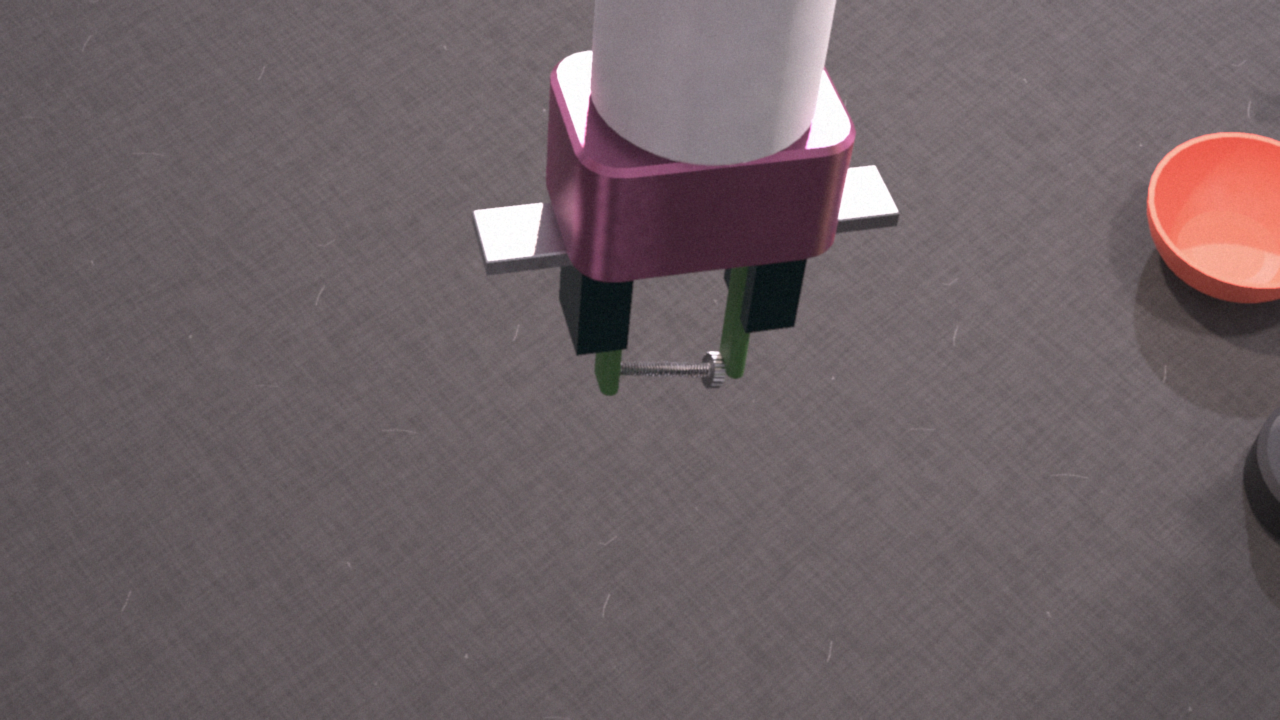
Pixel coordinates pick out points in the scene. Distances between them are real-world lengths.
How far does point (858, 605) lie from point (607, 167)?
19.46 inches

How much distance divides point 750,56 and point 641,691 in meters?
0.508

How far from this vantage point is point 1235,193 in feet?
3.487

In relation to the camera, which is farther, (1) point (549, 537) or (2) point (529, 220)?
(1) point (549, 537)

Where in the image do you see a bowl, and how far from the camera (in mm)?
(1220,215), 1063 mm

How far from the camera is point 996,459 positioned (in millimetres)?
981

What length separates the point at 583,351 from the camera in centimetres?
55.7

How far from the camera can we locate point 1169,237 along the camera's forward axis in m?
1.049

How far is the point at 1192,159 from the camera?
1.050 meters

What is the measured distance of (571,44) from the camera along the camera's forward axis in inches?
45.08

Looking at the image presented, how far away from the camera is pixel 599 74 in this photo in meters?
0.492

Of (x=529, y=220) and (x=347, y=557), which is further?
(x=347, y=557)

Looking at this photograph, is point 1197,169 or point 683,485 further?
point 1197,169

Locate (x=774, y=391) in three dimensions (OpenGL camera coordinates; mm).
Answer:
(74, -17, -1005)

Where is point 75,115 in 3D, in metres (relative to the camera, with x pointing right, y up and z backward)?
(-0.344, 0.149, -1.116)

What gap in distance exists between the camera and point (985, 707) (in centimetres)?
90.4

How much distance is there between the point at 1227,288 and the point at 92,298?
63.2 cm

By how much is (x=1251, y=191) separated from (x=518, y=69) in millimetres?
443
